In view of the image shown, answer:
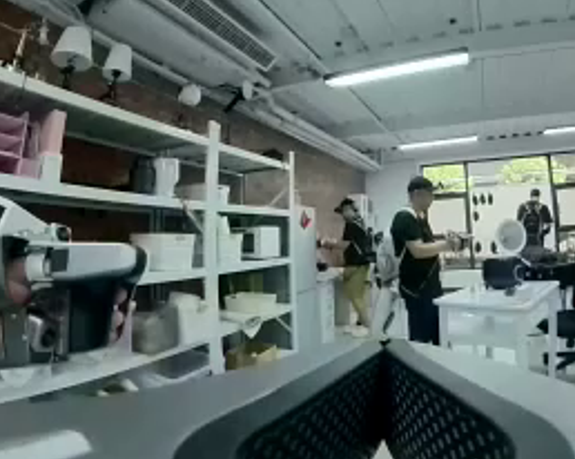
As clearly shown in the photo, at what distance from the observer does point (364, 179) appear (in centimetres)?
625.1

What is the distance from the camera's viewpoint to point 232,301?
2762 mm

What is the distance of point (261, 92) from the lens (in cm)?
311.6

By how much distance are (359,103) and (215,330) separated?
318.6 centimetres

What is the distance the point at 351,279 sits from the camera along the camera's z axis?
3831mm

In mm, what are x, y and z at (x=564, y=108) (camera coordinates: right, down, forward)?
(3564, -1547, 3164)

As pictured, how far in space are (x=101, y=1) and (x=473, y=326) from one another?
3247 mm

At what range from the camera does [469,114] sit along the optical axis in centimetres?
389.8

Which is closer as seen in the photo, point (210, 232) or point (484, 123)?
point (210, 232)

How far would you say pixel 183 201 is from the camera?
2140 mm

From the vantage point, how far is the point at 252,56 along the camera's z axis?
251.9 centimetres

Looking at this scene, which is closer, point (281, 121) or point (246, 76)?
point (246, 76)

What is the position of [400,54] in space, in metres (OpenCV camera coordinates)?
(0.945, -1.570, 2.604)

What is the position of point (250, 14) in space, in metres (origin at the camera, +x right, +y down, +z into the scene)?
(-0.371, -1.647, 2.360)

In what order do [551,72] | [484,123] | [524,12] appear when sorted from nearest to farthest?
[524,12] → [551,72] → [484,123]

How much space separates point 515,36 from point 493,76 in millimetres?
1019

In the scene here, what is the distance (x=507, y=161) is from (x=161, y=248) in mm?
5111

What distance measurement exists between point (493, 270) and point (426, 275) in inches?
18.74

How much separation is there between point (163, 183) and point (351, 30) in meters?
1.898

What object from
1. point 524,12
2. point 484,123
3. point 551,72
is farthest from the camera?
point 484,123

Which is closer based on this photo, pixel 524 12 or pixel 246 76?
pixel 524 12

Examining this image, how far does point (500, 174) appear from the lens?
15.266ft

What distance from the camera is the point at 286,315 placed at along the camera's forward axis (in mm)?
3224
